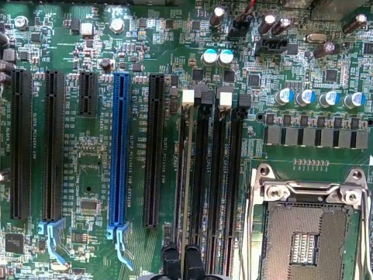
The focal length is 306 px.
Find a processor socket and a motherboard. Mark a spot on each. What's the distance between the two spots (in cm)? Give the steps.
Processor socket: pixel (308, 240), depth ≈ 18.6 cm
Motherboard: pixel (95, 175), depth ≈ 19.0 cm
Offset in the image plane ≈ 13.7 cm
Depth offset = 19.0 − 18.6 = 0.4 cm
Total distance = √(offset in the image plane² + depth offset²) = √(13.7² + 0.4²) = 13.7 cm
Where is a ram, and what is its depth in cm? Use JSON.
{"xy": [185, 175], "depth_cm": 18.2}
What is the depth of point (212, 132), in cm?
18.3
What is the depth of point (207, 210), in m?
0.19
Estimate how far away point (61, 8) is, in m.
0.18
